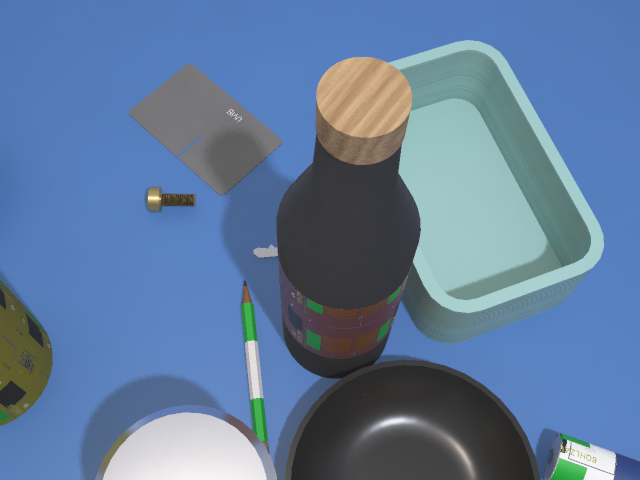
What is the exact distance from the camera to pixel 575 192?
44.7cm

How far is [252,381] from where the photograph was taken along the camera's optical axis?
1.473ft

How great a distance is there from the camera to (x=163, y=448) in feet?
1.090

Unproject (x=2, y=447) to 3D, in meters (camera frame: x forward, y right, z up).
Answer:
(0.439, -0.168, -0.110)

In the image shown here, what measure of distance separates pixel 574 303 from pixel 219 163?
0.745 ft

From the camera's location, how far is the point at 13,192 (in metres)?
0.500

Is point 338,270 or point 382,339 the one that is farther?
point 382,339

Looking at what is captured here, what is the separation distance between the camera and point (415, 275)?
17.03 inches

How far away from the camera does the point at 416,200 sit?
1.640ft

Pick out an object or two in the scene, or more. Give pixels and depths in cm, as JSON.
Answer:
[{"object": "card", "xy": [205, 128], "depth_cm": 52.0}, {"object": "pencil", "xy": [254, 368], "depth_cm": 45.2}]

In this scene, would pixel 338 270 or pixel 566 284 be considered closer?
pixel 338 270

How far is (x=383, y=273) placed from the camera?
0.329 m

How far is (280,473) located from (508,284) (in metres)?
0.168

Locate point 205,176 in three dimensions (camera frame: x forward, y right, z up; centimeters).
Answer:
(50.6, -7.0, 3.9)

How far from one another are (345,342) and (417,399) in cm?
7.2

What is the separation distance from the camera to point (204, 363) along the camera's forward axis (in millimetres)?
459

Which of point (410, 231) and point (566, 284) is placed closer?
point (410, 231)

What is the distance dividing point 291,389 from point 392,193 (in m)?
0.187
